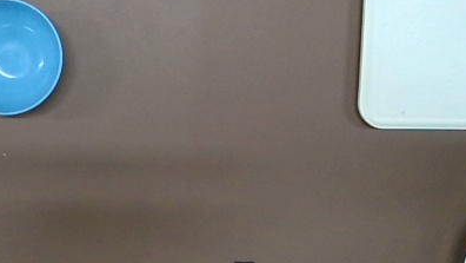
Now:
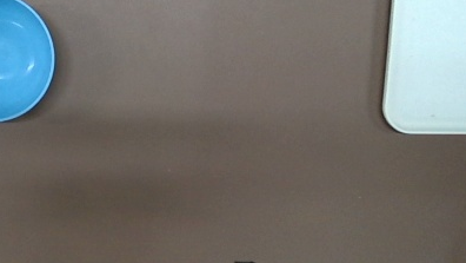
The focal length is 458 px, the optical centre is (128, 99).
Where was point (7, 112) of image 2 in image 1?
[18, 107]
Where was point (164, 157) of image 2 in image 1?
[160, 150]
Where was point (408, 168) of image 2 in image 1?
[383, 160]
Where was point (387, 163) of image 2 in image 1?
[364, 156]
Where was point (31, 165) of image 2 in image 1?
[38, 158]
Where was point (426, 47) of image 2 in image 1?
[395, 51]
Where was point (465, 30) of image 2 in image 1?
[429, 35]
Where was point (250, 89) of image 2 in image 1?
[237, 88]
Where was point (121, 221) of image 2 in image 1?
[121, 210]
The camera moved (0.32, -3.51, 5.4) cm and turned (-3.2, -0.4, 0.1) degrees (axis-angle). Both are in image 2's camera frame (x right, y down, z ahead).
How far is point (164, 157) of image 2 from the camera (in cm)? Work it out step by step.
Same point in image 1: (160, 150)
Lens distortion: small
Without the rotation = (160, 150) rotated by (3.2, 0.4, -0.1) degrees = (163, 124)
Parallax in y = 124 - 157 = -33 px
Pixels from centre = 124 - 99 = 25 px
Depth = (focal length * move down - pixels from centre * move ahead) / parallax = (458 * (-3.51) - 25 * 5.4) / (-33) = (-1607.58 - 135) / (-33) = -1742.58 / (-33) = 52.8 cm
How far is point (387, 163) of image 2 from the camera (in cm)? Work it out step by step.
Same point in image 1: (364, 156)
Lens distortion: small
Without the rotation = (364, 156) rotated by (3.2, 0.4, -0.1) degrees = (367, 130)
Parallax in y = 130 - 163 = -33 px
Pixels from centre = 130 - 99 = 31 px
Depth = (focal length * move down - pixels from centre * move ahead) / parallax = (458 * (-3.51) - 31 * 5.4) / (-33) = (-1607.58 - 167.4) / (-33) = -1774.98 / (-33) = 53.8 cm
